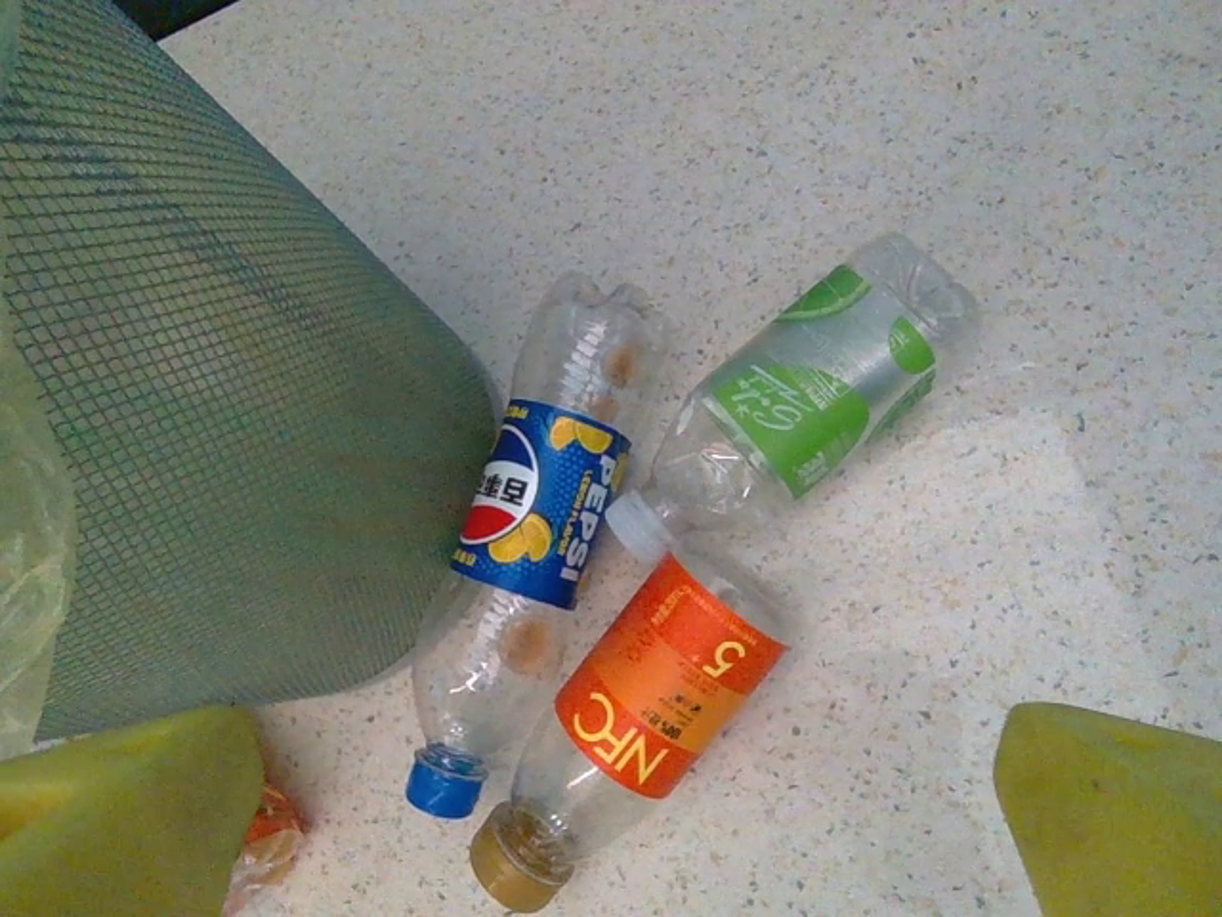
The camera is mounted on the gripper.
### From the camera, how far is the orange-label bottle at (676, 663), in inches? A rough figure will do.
10 inches.

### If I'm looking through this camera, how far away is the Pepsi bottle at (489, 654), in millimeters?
299 millimeters.

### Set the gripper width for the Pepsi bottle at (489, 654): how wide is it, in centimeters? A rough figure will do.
5 centimeters.

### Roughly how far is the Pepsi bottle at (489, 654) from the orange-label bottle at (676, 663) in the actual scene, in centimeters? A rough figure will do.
8 centimeters.

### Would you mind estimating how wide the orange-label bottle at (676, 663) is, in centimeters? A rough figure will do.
7 centimeters.

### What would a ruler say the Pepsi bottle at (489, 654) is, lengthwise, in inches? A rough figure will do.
9 inches.

